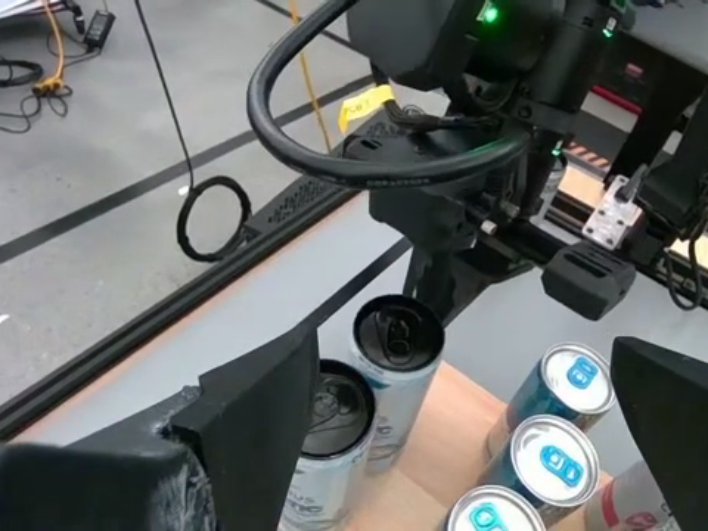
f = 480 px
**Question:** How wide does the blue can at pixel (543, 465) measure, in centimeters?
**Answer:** Best guess: 5.2 centimeters.

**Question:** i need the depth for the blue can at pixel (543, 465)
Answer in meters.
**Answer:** Depth: 0.269 meters.

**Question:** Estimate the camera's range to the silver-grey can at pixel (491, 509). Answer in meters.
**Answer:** 0.250 meters from the camera.

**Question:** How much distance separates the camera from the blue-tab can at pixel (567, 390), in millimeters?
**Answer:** 303 millimeters.

